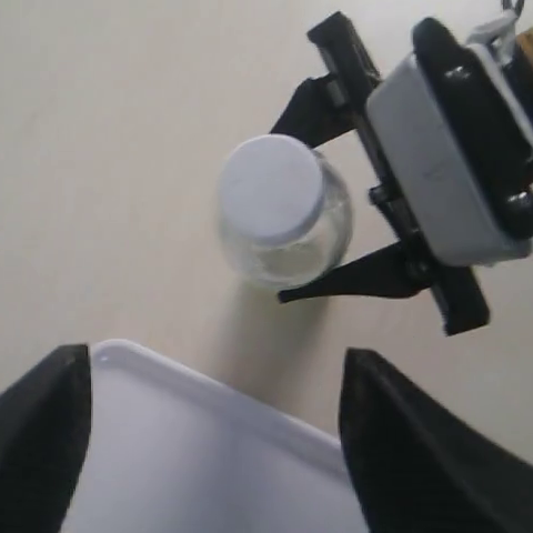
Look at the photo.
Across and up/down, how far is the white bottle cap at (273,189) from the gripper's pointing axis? Right by 0.7 in, then up by 0.8 in
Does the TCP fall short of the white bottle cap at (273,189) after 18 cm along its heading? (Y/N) N
